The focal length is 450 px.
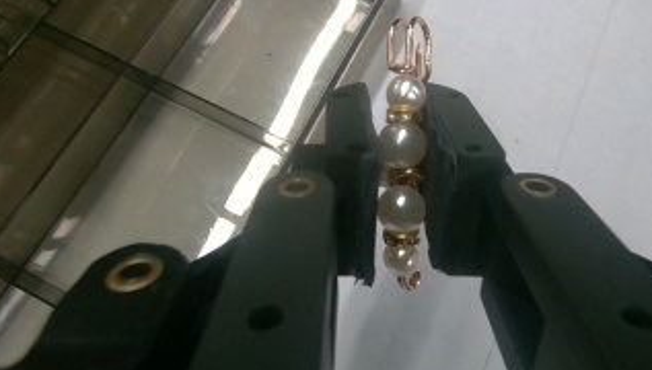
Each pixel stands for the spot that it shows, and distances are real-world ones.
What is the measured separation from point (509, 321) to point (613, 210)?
0.098 metres

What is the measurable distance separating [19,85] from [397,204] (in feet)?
0.503

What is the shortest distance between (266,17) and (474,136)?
118 millimetres

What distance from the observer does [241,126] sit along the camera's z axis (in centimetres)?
16.3

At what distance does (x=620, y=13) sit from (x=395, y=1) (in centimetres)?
9.1

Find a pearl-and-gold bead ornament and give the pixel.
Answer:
[402, 173]

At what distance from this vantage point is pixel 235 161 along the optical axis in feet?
0.523

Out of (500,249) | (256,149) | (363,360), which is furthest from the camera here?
(256,149)

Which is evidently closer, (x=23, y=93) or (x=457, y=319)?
(x=457, y=319)

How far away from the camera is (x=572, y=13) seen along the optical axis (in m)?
0.168

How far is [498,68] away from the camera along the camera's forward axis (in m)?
0.162

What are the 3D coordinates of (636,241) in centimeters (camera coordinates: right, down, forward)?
(10.4, 1.9, 14.1)

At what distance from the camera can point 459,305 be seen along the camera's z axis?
0.140 meters

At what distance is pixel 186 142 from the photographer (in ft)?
0.534

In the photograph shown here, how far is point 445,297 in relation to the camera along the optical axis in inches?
5.54

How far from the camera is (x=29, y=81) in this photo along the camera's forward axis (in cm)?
17.1

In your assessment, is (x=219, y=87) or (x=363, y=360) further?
(x=219, y=87)

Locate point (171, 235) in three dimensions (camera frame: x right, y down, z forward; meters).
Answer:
(-0.050, 0.016, 0.153)
